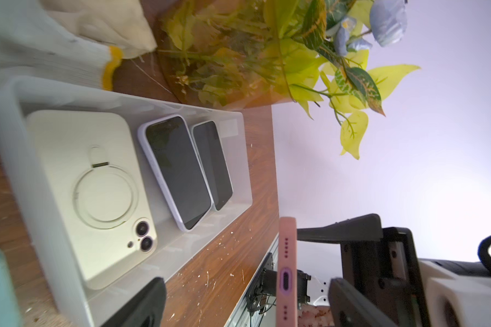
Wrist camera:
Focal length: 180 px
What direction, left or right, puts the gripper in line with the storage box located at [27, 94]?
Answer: left
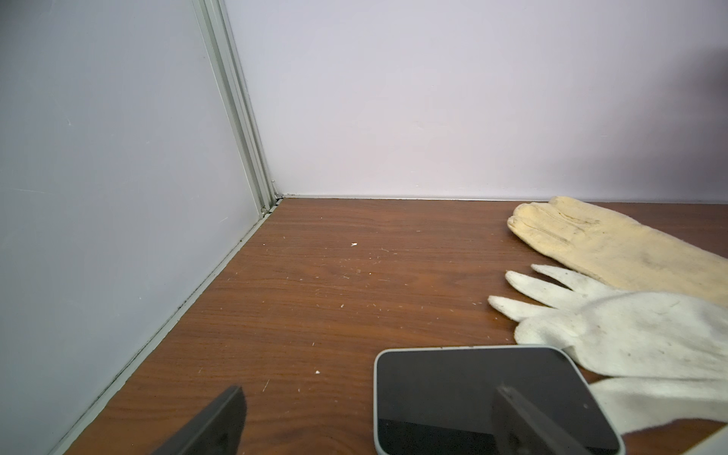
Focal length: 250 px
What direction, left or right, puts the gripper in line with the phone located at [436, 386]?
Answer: right
